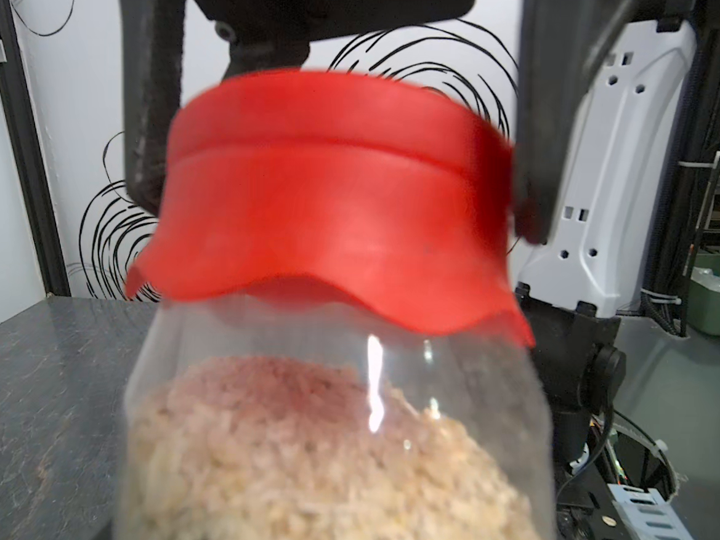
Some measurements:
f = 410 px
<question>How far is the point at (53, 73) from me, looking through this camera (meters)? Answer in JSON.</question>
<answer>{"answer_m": 0.627}</answer>
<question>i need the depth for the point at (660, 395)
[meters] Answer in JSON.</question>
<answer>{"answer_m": 0.499}</answer>
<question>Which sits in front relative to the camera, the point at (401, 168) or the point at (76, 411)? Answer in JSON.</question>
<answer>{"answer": "point at (401, 168)"}</answer>
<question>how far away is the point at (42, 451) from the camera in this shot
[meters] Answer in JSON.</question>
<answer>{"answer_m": 0.383}</answer>
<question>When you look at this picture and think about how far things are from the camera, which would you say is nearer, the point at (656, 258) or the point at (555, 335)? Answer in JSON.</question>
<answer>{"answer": "point at (555, 335)"}</answer>
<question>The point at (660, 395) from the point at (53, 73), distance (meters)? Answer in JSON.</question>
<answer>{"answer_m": 0.953}</answer>
